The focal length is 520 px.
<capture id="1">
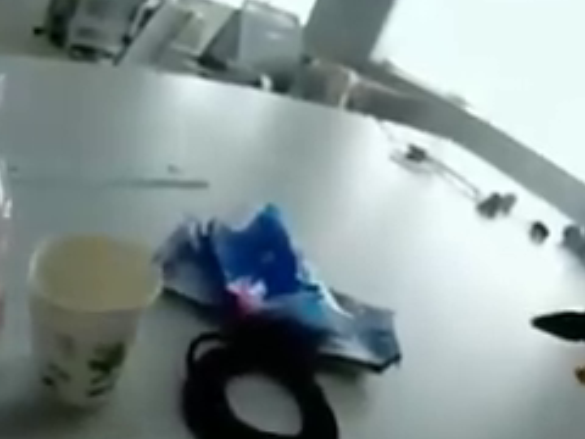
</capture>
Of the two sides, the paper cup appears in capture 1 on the left.
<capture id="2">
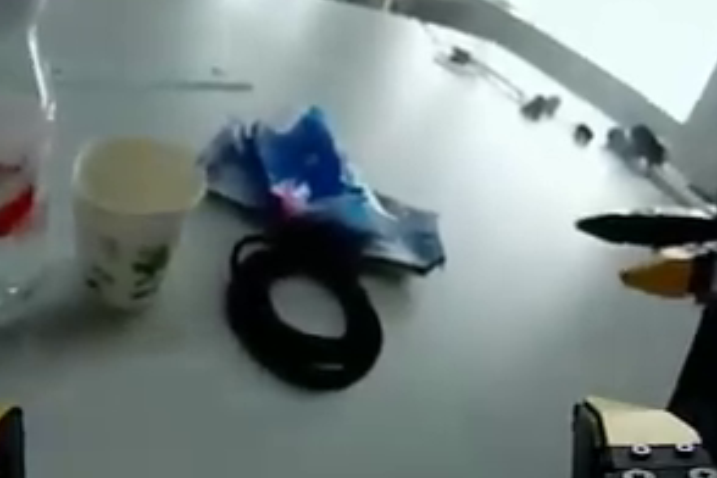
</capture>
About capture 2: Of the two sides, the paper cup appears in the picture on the left.
